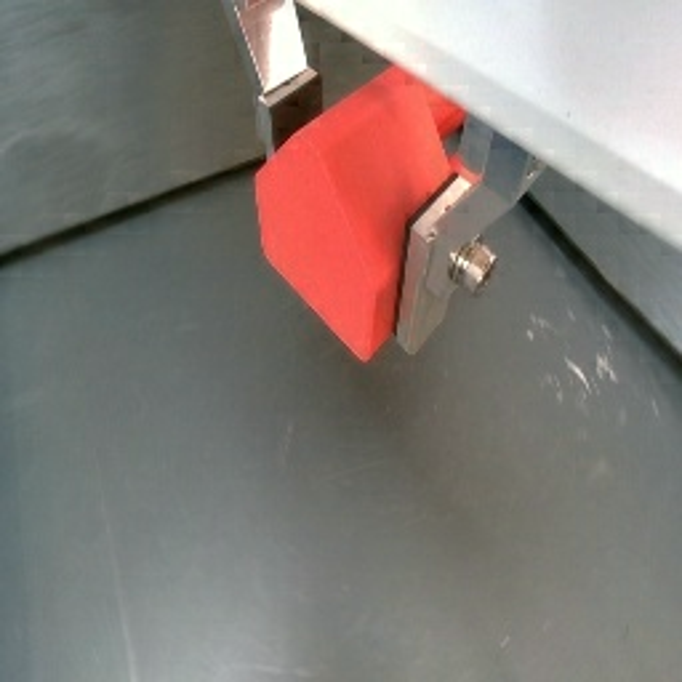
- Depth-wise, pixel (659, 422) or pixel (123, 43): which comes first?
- pixel (659, 422)
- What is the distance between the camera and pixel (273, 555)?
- 16 centimetres
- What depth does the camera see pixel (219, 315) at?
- 21 centimetres
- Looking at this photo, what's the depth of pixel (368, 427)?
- 18 centimetres
